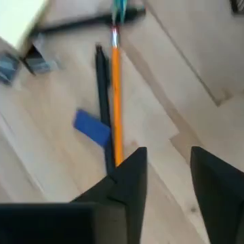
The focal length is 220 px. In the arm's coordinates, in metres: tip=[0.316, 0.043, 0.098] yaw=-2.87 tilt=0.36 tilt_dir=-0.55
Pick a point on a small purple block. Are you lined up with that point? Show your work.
Small purple block: at (91, 129)
Where the gripper would land: (190, 129)
Gap right in the image ≈ -0.099 m
Gap up in the image ≈ -0.001 m
Image right, in the arm's axes = (cos(yaw), sin(yaw)) = (cos(-2.87), sin(-2.87)) = (-0.963, -0.268)
Image up, in the arm's axes = (-sin(yaw), cos(yaw)) = (0.268, -0.963)
Move = gap right × image right + gap up × image up = -0.099 × (-0.963, -0.268) + (-0.001) × (0.268, -0.963) = (0.095, 0.027) m
Goal = tip + move = (0.316, 0.043) + (0.095, 0.027) = (0.411, 0.070) m
Distance to move = √(0.095² + 0.027²) = 0.099 m
Lined up (within 0.02 m)? 0.099 ≥ 0.02, so no
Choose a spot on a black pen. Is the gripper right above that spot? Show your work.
Black pen: at (101, 88)
Where the gripper would land: (190, 129)
Gap right in the image ≈ -0.090 m
Gap up in the image ≈ 0.041 m
Image right, in the arm's axes = (cos(yaw), sin(yaw)) = (cos(-2.87), sin(-2.87)) = (-0.963, -0.268)
Image up, in the arm's axes = (-sin(yaw), cos(yaw)) = (0.268, -0.963)
Move = gap right × image right + gap up × image up = -0.090 × (-0.963, -0.268) + 0.041 × (0.268, -0.963) = (0.098, -0.015) m
Goal = tip + move = (0.316, 0.043) + (0.098, -0.015) = (0.414, 0.028) m
Distance to move = √(0.098² + (-0.015)²) = 0.099 m
Lined up (within 0.02 m)? 0.099 ≥ 0.02, so no
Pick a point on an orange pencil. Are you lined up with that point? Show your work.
Orange pencil: at (116, 95)
Where the gripper would land: (190, 129)
Gap right in the image ≈ -0.075 m
Gap up in the image ≈ 0.033 m
Image right, in the arm's axes = (cos(yaw), sin(yaw)) = (cos(-2.87), sin(-2.87)) = (-0.963, -0.268)
Image up, in the arm's axes = (-sin(yaw), cos(yaw)) = (0.268, -0.963)
Move = gap right × image right + gap up × image up = -0.075 × (-0.963, -0.268) + 0.033 × (0.268, -0.963) = (0.081, -0.012) m
Goal = tip + move = (0.316, 0.043) + (0.081, -0.012) = (0.397, 0.031) m
Distance to move = √(0.081² + (-0.012)²) = 0.082 m
Lined up (within 0.02 m)? 0.082 ≥ 0.02, so no
